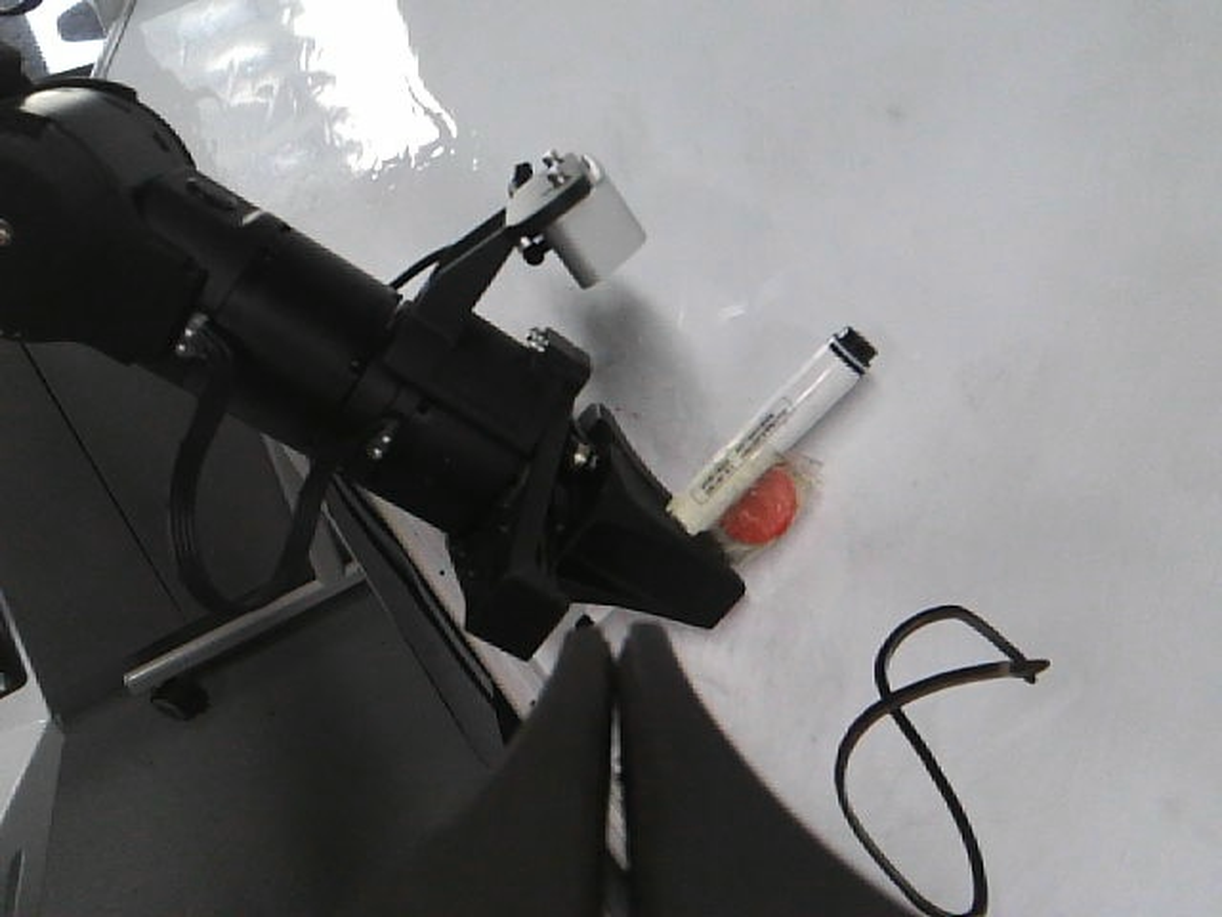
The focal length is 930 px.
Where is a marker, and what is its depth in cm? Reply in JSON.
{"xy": [837, 363], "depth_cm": 29.1}
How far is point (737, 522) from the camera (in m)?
0.31
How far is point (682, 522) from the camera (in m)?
0.30
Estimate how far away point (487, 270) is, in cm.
25.0
